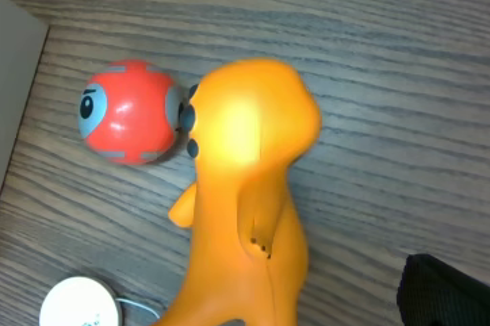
As viewed by the camera, the gripper fingers sit, relative to the painted eye at 95,100, on the right.
Given the location of the red ball at 130,96, the move that brings the painted eye at 95,100 there in camera terms is 1.8 centimeters to the right, 0.2 centimeters up and 0.2 centimeters back.
